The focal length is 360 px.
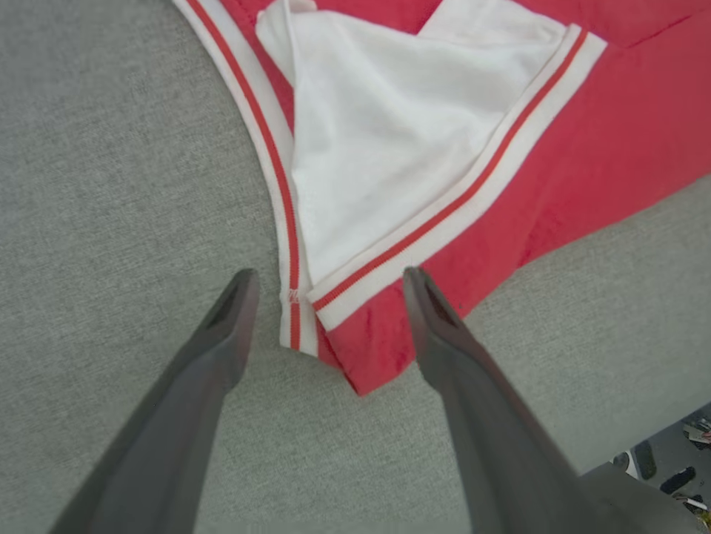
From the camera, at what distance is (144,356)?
0.142 meters

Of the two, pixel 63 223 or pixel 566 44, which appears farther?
pixel 566 44

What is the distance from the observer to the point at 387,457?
6.94 inches

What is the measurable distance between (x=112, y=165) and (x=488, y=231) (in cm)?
15.6

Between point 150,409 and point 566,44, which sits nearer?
point 150,409

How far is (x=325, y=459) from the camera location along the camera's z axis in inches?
6.62

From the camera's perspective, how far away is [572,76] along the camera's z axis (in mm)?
155

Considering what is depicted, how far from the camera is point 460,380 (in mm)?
77

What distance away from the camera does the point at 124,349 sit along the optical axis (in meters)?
0.140

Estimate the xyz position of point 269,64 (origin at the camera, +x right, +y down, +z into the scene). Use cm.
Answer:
(-3.4, -8.1, 13.8)

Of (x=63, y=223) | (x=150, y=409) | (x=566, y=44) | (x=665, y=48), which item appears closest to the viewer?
(x=150, y=409)

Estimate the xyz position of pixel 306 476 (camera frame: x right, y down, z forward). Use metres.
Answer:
(-0.022, 0.097, 0.168)

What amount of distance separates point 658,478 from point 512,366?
46.8 cm

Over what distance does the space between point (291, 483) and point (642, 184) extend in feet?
0.697

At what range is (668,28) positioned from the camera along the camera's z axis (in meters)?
0.174

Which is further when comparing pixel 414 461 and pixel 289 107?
pixel 414 461

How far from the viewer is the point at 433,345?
8.6 cm

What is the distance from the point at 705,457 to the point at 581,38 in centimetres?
59.8

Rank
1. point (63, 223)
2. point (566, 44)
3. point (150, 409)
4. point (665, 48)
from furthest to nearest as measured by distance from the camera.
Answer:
point (665, 48), point (566, 44), point (63, 223), point (150, 409)

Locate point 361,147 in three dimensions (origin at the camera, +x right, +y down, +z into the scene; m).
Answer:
(0.002, -0.048, 0.144)

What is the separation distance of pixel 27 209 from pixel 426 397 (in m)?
0.187

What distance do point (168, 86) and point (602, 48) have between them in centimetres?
18.1

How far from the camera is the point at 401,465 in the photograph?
179 millimetres
